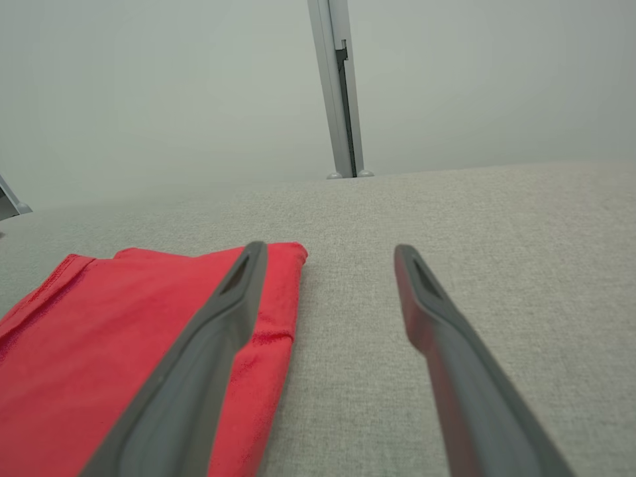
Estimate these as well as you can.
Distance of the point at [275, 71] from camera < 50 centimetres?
No.

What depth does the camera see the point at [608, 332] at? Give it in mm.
180 millimetres.

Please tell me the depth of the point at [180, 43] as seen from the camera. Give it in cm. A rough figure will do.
64 centimetres.

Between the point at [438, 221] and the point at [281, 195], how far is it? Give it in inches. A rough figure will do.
8 inches.

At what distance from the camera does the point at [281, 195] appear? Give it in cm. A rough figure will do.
42 centimetres.

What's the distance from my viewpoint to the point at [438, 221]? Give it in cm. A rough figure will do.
30 centimetres.

